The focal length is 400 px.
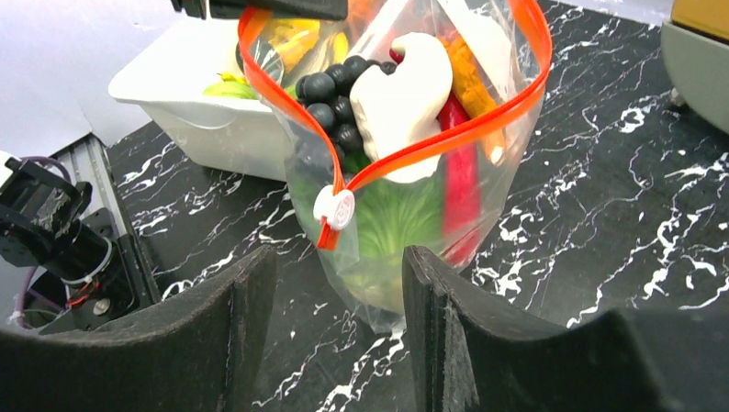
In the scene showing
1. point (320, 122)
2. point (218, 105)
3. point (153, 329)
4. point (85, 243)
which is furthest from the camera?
point (85, 243)

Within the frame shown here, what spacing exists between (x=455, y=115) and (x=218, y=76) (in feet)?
1.535

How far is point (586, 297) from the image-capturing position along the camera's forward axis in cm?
32.9

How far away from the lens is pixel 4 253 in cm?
39.1

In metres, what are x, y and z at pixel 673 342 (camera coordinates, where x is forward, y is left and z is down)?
(0.032, -0.025, 0.011)

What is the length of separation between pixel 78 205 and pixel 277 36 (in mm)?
343

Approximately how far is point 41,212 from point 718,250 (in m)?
0.614

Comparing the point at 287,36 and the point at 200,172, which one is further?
the point at 200,172

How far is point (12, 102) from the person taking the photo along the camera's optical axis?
0.601 metres

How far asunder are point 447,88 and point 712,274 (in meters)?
0.277

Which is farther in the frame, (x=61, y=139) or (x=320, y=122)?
(x=61, y=139)

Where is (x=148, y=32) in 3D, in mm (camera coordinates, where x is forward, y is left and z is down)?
(648, 357, -287)

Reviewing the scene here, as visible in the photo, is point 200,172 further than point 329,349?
Yes

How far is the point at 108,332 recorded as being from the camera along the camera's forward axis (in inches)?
2.84

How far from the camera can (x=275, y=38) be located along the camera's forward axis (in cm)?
22.7

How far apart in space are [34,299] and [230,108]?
1.194 feet

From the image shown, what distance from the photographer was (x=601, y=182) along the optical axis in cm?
39.5

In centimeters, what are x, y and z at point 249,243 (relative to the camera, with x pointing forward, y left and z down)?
(45.2, 13.1, 4.3)

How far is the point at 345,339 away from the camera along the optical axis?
35.5 centimetres

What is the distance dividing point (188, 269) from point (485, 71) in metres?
0.381

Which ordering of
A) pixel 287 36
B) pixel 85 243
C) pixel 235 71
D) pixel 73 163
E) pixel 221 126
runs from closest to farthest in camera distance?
pixel 287 36, pixel 221 126, pixel 85 243, pixel 235 71, pixel 73 163

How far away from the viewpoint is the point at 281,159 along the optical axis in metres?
0.437

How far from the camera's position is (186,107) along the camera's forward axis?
0.407 metres
